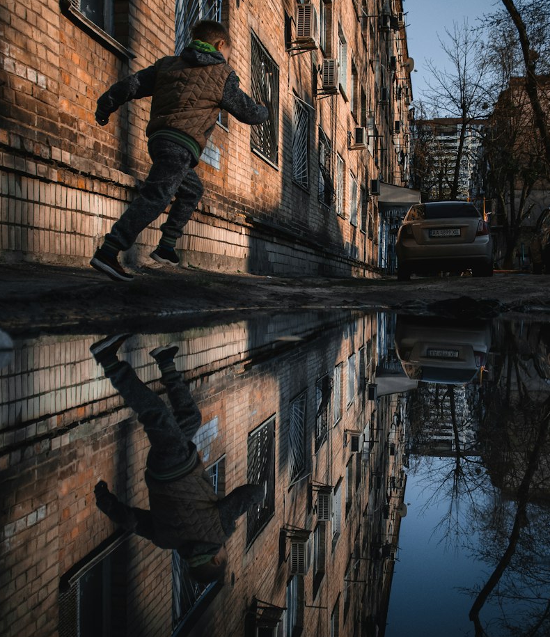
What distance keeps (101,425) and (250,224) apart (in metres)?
8.50

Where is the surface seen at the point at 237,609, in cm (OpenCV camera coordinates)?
(-5, 35, 87)

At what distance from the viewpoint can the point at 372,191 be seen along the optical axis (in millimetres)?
27953

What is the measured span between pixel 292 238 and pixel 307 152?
115 inches

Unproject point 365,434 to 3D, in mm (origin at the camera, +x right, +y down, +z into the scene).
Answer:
(209, 265, 1684)

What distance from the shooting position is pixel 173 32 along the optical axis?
7387mm

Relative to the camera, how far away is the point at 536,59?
19.4 metres

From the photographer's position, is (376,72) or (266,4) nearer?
(266,4)

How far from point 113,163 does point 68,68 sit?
3.22 ft

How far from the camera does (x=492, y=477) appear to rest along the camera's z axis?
1.27 m

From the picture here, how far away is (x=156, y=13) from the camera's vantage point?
6.94 m

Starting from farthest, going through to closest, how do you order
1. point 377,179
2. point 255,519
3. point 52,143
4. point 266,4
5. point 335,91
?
point 377,179 > point 335,91 > point 266,4 > point 52,143 > point 255,519

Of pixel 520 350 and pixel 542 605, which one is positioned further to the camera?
pixel 520 350

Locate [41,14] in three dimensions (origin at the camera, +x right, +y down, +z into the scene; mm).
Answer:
(-1642, -2139, 5043)

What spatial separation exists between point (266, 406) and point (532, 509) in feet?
3.21

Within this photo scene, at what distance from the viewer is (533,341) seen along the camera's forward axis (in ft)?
12.3

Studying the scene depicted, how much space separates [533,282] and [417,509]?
8.11 m

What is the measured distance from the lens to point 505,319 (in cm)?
536

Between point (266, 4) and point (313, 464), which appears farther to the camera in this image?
point (266, 4)

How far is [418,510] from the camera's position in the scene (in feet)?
3.77

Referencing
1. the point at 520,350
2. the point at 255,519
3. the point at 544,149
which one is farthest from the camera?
the point at 544,149

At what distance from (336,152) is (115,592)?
60.7 feet

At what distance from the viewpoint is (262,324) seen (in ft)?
15.0
